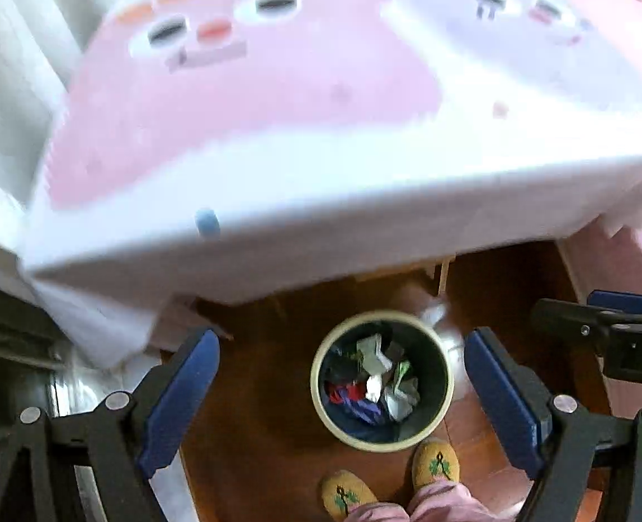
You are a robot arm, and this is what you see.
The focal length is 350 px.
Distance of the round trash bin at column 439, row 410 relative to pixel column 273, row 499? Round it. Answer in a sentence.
Between pixel column 273, row 499 and the round trash bin at column 439, row 410, the distance is 47 centimetres.
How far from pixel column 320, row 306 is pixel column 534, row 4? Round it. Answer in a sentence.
The direct distance between pixel column 534, row 4 and pixel column 320, row 306 works out to 75 centimetres.
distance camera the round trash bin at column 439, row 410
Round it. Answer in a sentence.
By my estimate, the round trash bin at column 439, row 410 is 52 centimetres from the camera.
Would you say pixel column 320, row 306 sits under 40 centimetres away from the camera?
Nope.
